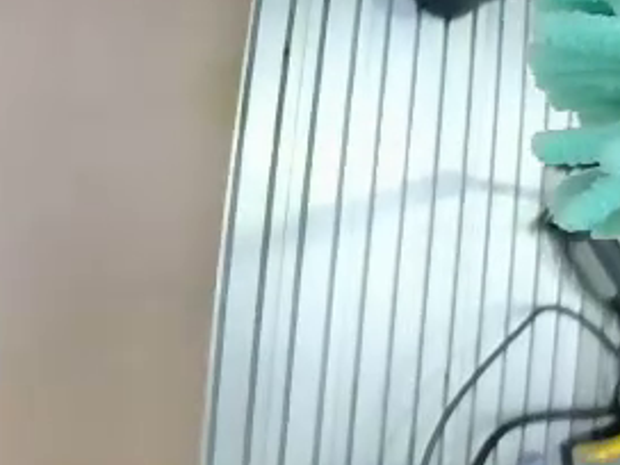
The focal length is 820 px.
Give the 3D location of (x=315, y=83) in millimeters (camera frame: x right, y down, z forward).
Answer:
(3, -101, 549)

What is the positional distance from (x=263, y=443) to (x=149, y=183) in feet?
0.591

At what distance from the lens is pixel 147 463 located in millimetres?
489

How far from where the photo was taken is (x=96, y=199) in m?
0.496

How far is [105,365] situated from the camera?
484mm

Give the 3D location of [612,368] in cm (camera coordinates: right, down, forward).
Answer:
(25.1, 11.5, 65.0)

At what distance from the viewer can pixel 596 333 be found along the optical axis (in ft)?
2.110

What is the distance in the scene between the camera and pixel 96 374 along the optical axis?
1.575 feet

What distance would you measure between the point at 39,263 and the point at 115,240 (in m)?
0.051

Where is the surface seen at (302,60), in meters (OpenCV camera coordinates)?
(-0.006, -0.116, 0.548)

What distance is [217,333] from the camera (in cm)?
52.0

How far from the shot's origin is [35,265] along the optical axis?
0.468 metres

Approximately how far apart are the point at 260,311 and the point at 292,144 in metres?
0.112

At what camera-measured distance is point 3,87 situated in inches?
18.44

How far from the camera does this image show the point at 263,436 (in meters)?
0.514
